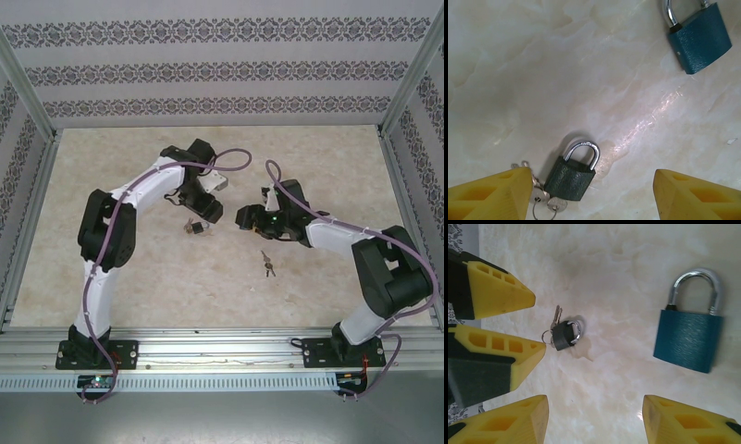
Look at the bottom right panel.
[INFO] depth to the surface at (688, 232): 12.1 cm
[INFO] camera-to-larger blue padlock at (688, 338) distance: 11.1 cm
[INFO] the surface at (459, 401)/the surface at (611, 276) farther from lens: the surface at (611, 276)
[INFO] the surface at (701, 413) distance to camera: 7.0 cm
